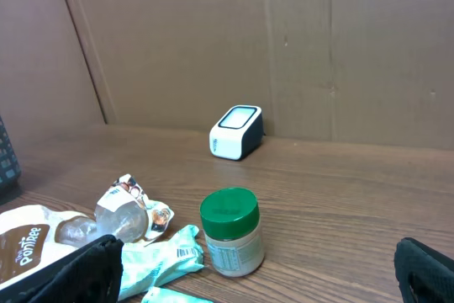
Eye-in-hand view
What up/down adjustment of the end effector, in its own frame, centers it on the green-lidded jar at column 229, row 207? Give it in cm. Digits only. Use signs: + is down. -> 11
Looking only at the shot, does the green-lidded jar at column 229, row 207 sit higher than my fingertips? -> yes
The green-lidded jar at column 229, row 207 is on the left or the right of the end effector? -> left
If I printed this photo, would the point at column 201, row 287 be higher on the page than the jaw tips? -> no
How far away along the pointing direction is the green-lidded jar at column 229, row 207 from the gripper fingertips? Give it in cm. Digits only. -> 18
